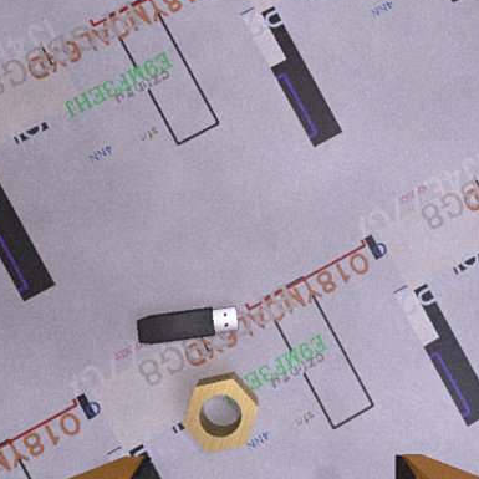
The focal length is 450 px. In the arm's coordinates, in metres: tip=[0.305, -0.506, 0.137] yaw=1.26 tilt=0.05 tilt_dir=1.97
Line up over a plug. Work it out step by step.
Plug: at (186, 325)
Spot straight below the gripper: (267, 397)
Offset right in the image ≈ -0.041 m
Offset up in the image ≈ 0.038 m
Image right, in the arm's axes = (cos(yaw), sin(yaw)) = (cos(1.26), sin(1.26)) = (0.306, 0.952)
Image up, in the arm's axes = (-sin(yaw), cos(yaw)) = (-0.952, 0.306)
Move = offset right × image right + offset up × image up = -0.041 × (0.306, 0.952) + 0.038 × (-0.952, 0.306) = (-0.049, -0.027) m
Target = tip + move = (0.305, -0.506) + (-0.049, -0.027) = (0.256, -0.533) m
Distance to move = √((-0.049)² + (-0.027)²) = 0.056 m
Lined up before moving (within 0.02 m)? 0.056 ≥ 0.02, so no
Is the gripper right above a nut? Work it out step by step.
Nut: at (215, 432)
Spot straight below the gripper: (267, 397)
Offset right in the image ≈ -0.025 m
Offset up in the image ≈ -0.013 m
Image right, in the arm's axes = (cos(yaw), sin(yaw)) = (cos(1.26), sin(1.26)) = (0.306, 0.952)
Image up, in the arm's axes = (-sin(yaw), cos(yaw)) = (-0.952, 0.306)
Move = offset right × image right + offset up × image up = -0.025 × (0.306, 0.952) + (-0.013) × (-0.952, 0.306) = (0.005, -0.028) m
Target = tip + move = (0.305, -0.506) + (0.005, -0.028) = (0.310, -0.534) m
Distance to move = √(0.005² + (-0.028)²) = 0.028 m
Lined up (within 0.02 m)? 0.028 ≥ 0.02, so no
